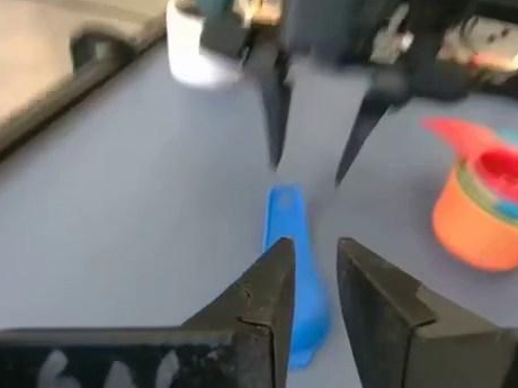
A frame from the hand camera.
Question: Distance of the orange cup from the lens?
Answer: Around 25.2 cm.

Question: Is the orange cup right of the gripper or left of it?
Answer: Should be right.

